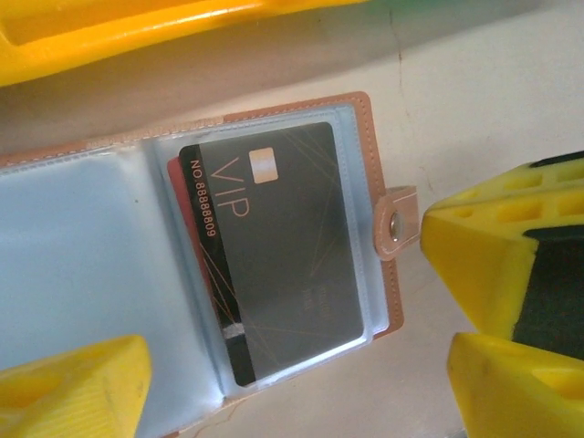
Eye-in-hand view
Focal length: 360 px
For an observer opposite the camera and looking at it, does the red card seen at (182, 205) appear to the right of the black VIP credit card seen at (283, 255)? Yes.
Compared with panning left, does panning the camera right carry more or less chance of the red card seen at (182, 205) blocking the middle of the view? Less.
